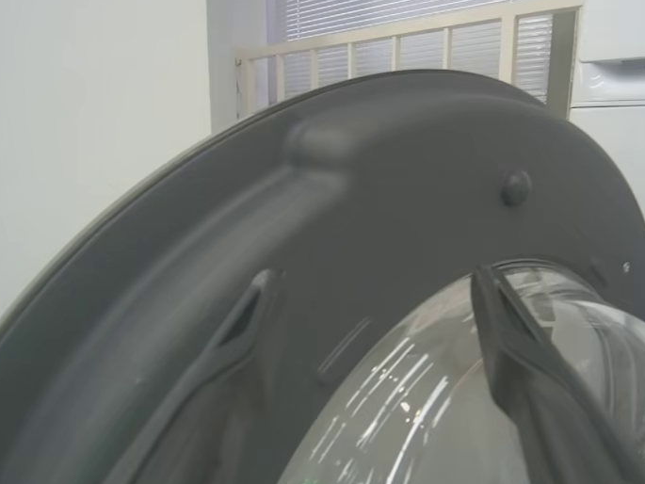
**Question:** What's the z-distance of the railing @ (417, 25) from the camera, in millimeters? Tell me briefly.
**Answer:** The camera is separated from the railing @ (417, 25) by 1284 mm.

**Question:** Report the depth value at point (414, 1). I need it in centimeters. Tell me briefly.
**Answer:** The distance between the lens and point (414, 1) is 145.5 cm.

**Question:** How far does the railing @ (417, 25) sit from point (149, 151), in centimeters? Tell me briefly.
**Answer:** Between point (149, 151) and the railing @ (417, 25), the distance is 93.3 cm.

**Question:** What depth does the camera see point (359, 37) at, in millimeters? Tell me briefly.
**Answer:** In this image, the depth of point (359, 37) is roughly 1426 mm.

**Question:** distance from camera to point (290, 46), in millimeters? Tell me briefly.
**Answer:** The camera is separated from point (290, 46) by 1637 mm.

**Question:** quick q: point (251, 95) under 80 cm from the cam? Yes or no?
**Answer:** no

